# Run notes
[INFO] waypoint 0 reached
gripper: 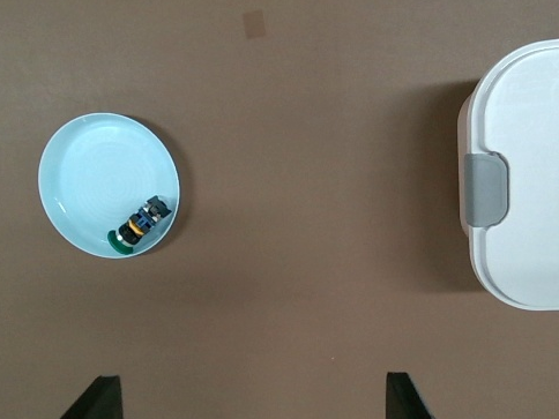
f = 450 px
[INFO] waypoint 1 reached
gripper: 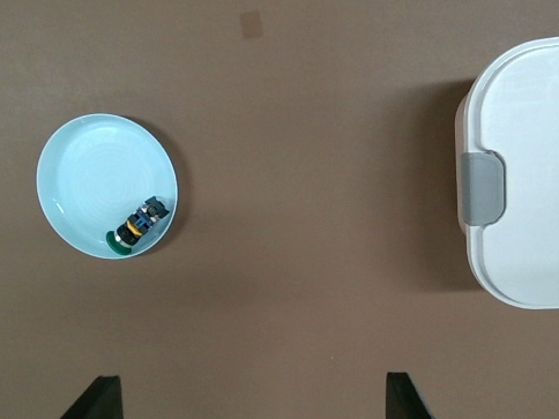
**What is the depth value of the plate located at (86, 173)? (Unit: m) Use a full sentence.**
From the viewpoint of this photo, the plate located at (86, 173) is 0.581 meters away.

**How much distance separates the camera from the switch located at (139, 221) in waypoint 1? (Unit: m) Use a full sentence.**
From where the picture was taken, the switch located at (139, 221) in waypoint 1 is about 0.546 meters away.

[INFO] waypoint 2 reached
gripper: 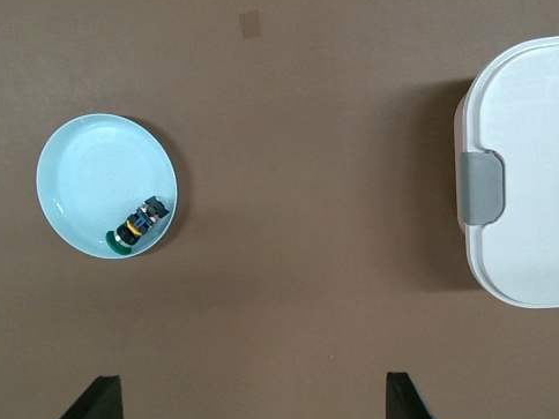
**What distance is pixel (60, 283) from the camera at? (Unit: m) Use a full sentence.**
From the viewpoint of this photo, pixel (60, 283) is 0.618 meters away.

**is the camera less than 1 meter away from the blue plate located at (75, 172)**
Yep

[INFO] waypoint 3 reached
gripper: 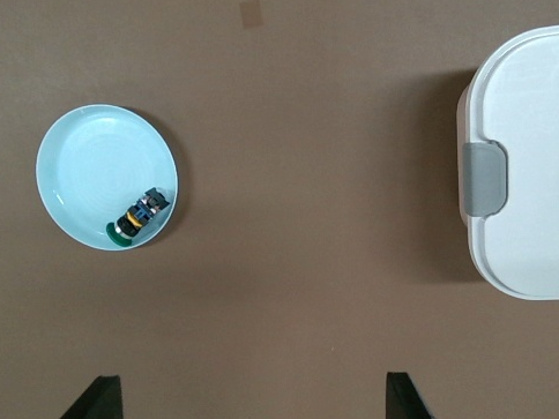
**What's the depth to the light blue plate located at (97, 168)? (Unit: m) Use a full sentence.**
From the lens, the light blue plate located at (97, 168) is about 0.578 meters away.

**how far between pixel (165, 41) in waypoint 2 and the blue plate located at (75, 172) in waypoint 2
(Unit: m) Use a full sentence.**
The distance of pixel (165, 41) in waypoint 2 from the blue plate located at (75, 172) in waypoint 2 is about 0.204 meters.

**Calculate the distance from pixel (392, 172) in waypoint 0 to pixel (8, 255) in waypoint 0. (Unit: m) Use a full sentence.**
The distance separating pixel (392, 172) in waypoint 0 and pixel (8, 255) in waypoint 0 is roughly 0.527 meters.

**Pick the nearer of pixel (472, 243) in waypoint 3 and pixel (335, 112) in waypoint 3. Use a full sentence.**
Of pixel (472, 243) in waypoint 3 and pixel (335, 112) in waypoint 3, the one in front from the camera's view is pixel (472, 243) in waypoint 3.

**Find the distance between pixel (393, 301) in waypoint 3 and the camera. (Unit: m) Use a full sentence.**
Pixel (393, 301) in waypoint 3 is at a depth of 0.575 meters.

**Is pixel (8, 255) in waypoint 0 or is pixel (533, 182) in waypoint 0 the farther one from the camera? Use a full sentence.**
Of the two, pixel (8, 255) in waypoint 0 and pixel (533, 182) in waypoint 0, the farther is pixel (8, 255) in waypoint 0.

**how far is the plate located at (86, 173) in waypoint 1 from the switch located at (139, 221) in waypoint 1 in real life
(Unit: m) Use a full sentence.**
Between the switch located at (139, 221) in waypoint 1 and the plate located at (86, 173) in waypoint 1, the distance is 0.107 meters.

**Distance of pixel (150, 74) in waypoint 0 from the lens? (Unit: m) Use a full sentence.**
Seen from the camera, pixel (150, 74) in waypoint 0 lies at a depth of 0.549 meters.

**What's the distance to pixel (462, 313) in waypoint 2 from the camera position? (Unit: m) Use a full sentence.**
The camera sees pixel (462, 313) in waypoint 2 at a depth of 0.568 meters.

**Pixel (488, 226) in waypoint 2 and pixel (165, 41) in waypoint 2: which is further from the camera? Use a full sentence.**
When pixel (488, 226) in waypoint 2 and pixel (165, 41) in waypoint 2 are compared by camera distance, the farther is pixel (165, 41) in waypoint 2.

